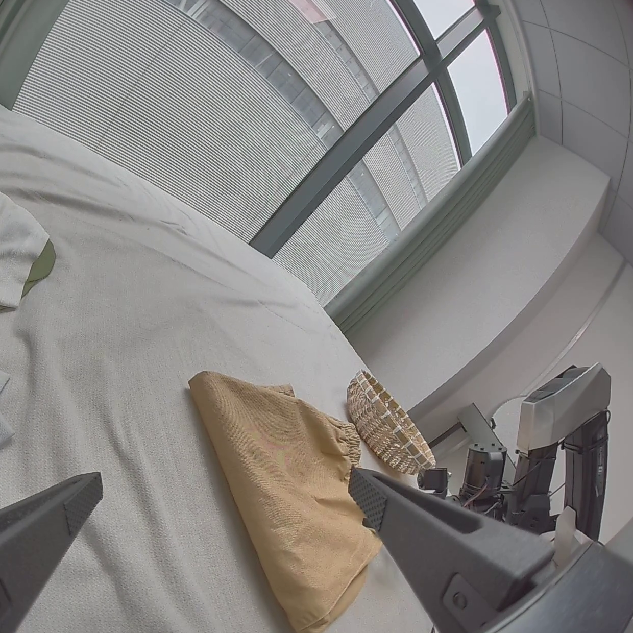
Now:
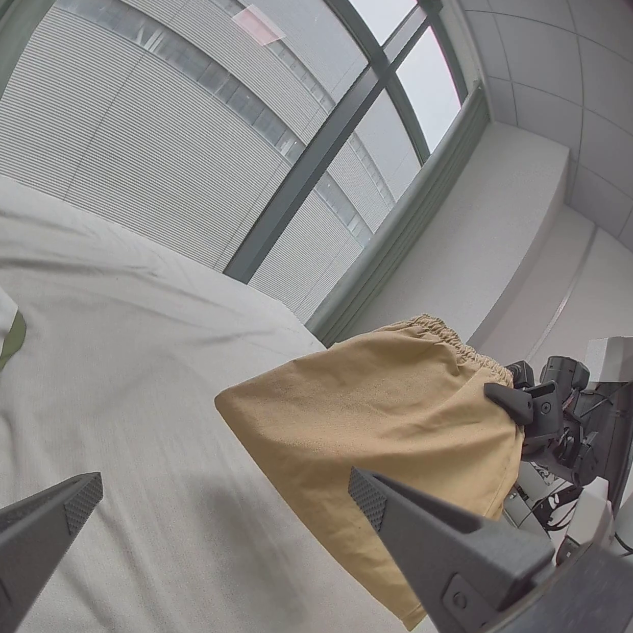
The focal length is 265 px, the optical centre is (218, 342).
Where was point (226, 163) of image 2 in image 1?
[263, 136]
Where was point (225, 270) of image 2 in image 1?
[250, 242]
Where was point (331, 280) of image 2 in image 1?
[352, 269]
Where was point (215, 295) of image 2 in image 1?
[241, 262]
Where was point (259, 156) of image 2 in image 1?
[294, 136]
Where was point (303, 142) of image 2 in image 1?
[341, 127]
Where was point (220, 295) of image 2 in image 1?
[246, 263]
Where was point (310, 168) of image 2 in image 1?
[346, 154]
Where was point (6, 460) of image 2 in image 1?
[22, 380]
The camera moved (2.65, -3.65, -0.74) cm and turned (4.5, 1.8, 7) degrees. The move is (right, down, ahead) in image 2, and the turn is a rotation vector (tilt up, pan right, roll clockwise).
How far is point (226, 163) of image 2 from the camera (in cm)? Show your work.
Same point in image 1: (263, 136)
Lens distortion: too large to triangulate
Depth ≈ 111.3 cm
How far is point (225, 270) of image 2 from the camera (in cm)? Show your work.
Same point in image 1: (250, 242)
Lens distortion: small
Corrected for the turn = (250, 242) rotated by (-4.5, -1.8, -7) degrees = (230, 263)
Parallax in y = 263 - 270 = -7 px, too small to triangulate
Depth ≈ 152.2 cm
